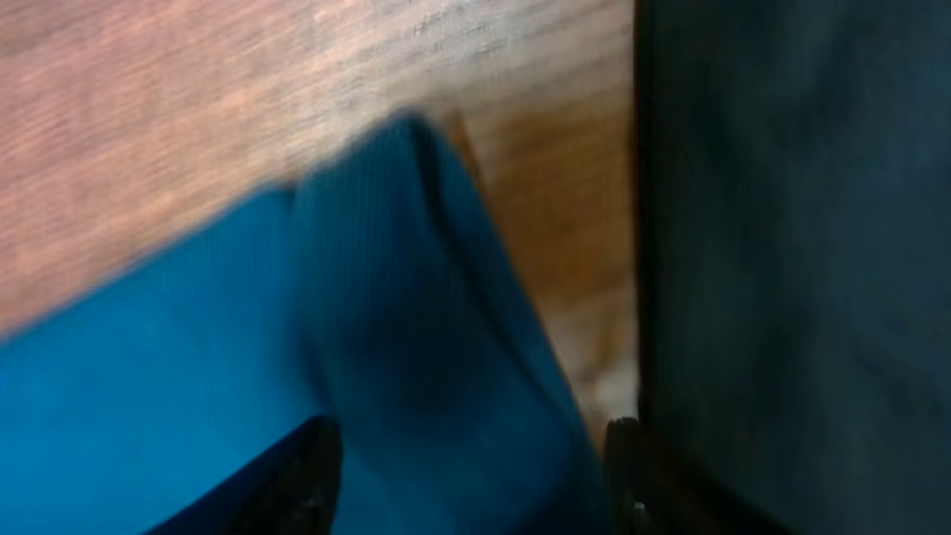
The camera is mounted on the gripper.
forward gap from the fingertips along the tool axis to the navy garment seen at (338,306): 0.8in
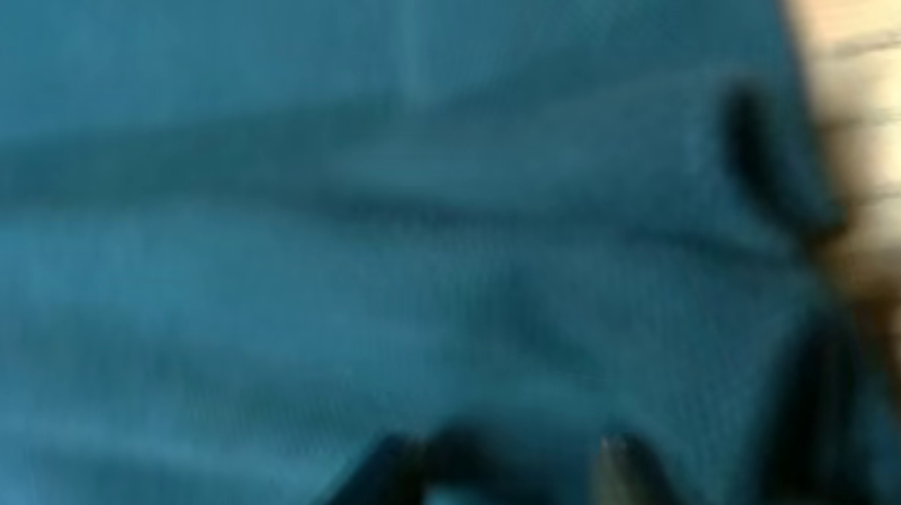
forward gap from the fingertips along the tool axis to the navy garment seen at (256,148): 2.4in
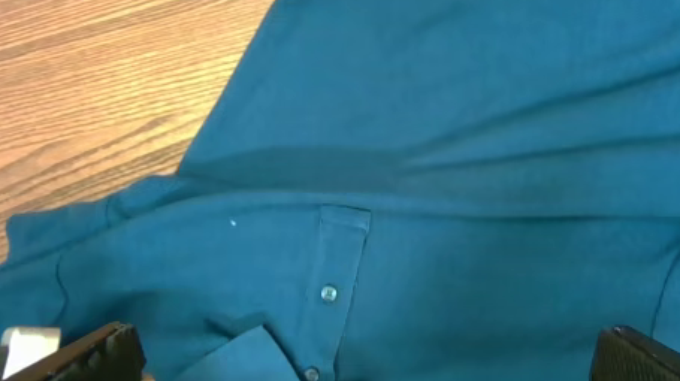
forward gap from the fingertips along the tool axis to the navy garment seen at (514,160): 9.4in
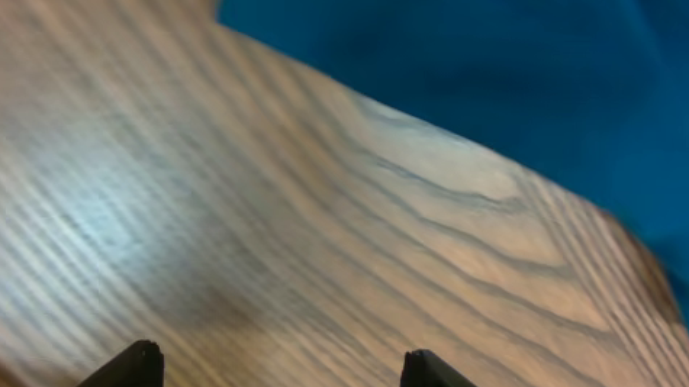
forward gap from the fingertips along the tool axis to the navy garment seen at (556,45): 2.7in
